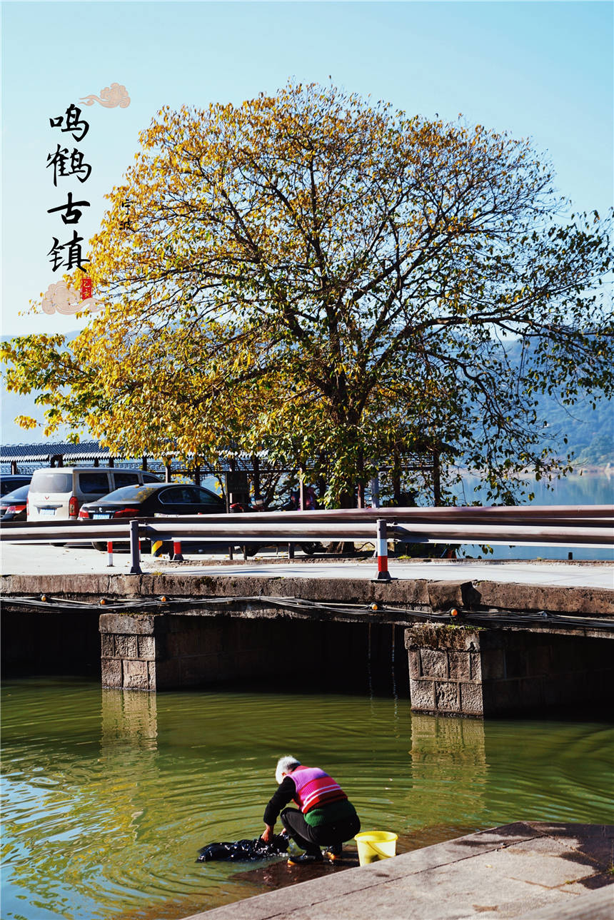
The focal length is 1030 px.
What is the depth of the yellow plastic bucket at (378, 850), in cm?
617.2
